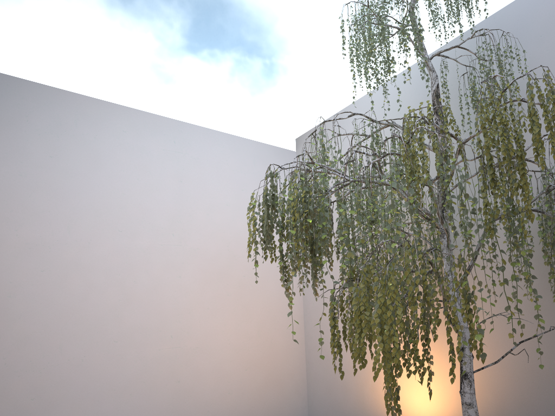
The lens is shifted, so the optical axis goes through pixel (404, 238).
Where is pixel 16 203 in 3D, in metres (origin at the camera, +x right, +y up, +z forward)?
(-2.76, 0.25, 3.23)

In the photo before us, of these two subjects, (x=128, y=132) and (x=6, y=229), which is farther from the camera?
(x=128, y=132)

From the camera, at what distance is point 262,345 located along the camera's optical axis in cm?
438

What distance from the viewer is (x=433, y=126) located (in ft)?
7.25

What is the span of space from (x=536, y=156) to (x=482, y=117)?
0.32m

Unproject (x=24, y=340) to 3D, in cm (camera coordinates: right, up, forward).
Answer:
(-259, -69, 310)

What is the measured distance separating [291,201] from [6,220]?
2.32 metres

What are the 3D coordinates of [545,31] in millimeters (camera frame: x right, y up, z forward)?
(961, 1470, 3225)

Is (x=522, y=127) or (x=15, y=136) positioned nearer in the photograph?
(x=522, y=127)

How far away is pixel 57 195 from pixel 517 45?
3.59 metres

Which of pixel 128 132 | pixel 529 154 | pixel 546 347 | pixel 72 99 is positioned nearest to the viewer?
pixel 546 347

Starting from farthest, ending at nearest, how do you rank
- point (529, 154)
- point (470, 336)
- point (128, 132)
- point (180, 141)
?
point (180, 141)
point (128, 132)
point (529, 154)
point (470, 336)

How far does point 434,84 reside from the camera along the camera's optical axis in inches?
121

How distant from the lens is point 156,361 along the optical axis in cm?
368

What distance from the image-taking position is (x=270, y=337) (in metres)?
4.47

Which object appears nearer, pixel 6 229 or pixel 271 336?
pixel 6 229

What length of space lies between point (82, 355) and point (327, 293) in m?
2.03

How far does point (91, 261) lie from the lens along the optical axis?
137 inches

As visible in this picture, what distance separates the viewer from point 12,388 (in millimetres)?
3008

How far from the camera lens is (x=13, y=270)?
3140 millimetres

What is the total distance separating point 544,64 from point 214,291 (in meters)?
3.32

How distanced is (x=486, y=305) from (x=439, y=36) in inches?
76.9

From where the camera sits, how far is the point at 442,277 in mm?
2029
